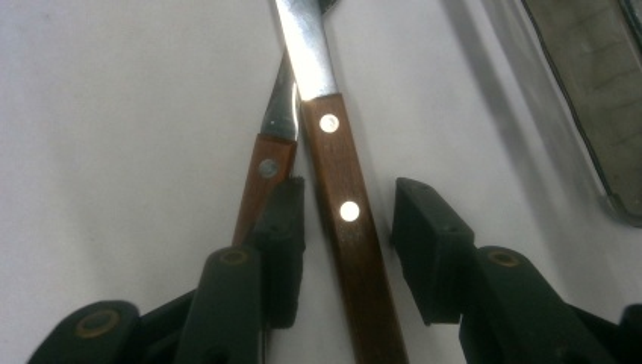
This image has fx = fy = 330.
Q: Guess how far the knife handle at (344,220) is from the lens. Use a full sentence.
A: The knife handle at (344,220) lies at roughly 3.9 in from the camera.
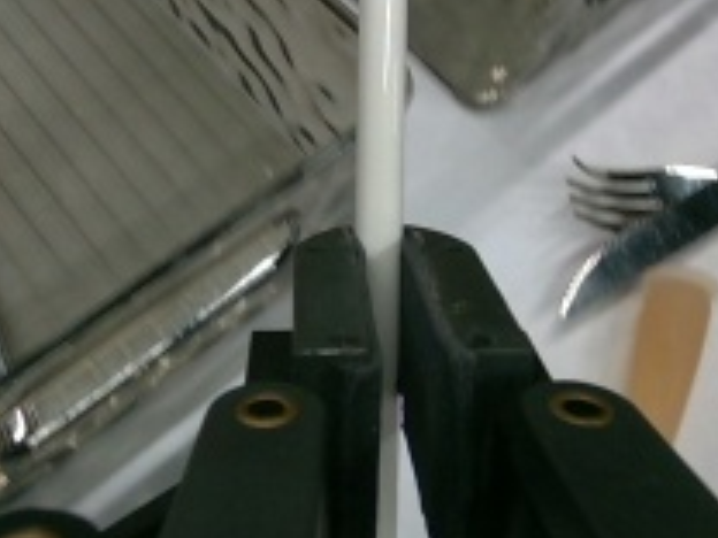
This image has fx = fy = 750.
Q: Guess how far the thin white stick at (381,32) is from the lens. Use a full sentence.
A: The thin white stick at (381,32) lies at roughly 3.4 in from the camera.
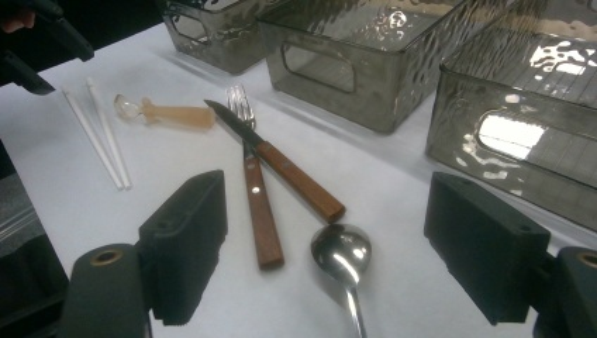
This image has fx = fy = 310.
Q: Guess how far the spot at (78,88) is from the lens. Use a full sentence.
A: The spot at (78,88) lies at roughly 15.8 in from the camera.
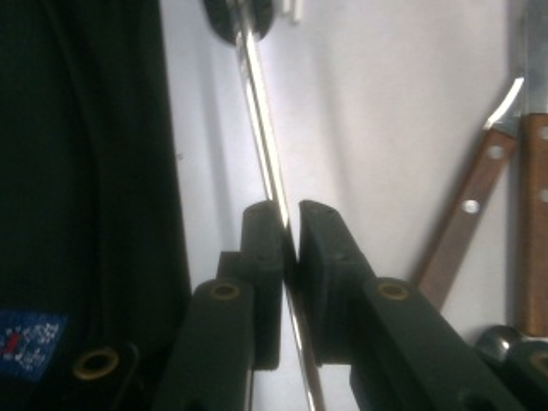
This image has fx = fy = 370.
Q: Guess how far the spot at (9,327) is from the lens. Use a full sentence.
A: The spot at (9,327) lies at roughly 7.9 in from the camera.
